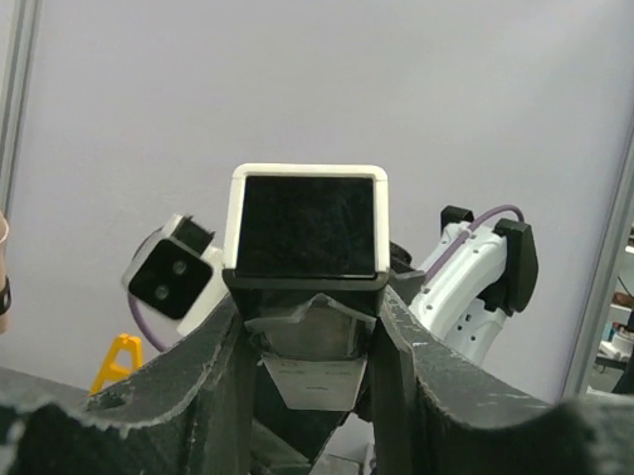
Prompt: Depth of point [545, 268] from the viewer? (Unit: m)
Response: About 0.855 metres

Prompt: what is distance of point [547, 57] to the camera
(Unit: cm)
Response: About 82.4 centimetres

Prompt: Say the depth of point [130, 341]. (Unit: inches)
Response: About 31.3 inches

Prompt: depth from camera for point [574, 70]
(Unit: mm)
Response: About 821 millimetres

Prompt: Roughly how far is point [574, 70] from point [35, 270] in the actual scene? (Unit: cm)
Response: About 97.0 centimetres

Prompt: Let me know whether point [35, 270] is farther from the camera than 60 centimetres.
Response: Yes

